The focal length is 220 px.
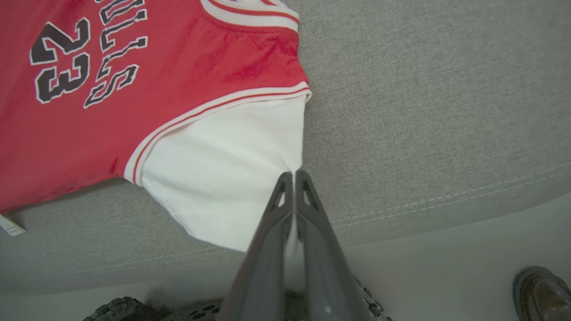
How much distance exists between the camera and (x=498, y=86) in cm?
15.8

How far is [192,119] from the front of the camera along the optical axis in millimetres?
163

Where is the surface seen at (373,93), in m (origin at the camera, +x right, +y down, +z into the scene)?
(0.069, -0.051, 0.170)

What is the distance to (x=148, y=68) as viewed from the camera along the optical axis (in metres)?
0.187

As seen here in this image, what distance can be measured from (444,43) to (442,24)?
17 mm

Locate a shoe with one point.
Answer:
[539, 294]

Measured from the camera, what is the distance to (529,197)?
0.152m

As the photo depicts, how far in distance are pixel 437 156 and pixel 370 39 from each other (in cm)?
10.5

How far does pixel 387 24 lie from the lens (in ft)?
0.572

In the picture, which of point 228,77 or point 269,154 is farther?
point 228,77

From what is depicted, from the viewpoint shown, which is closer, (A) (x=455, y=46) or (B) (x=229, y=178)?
(B) (x=229, y=178)

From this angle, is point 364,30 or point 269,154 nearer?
point 269,154

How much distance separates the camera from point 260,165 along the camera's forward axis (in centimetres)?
13.9

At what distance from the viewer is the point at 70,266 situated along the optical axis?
7.91 inches

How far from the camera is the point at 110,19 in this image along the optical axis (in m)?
0.200

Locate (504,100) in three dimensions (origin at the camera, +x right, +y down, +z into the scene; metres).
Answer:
(0.163, -0.043, 0.156)

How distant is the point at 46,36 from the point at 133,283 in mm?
265

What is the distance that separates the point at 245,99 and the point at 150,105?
84mm
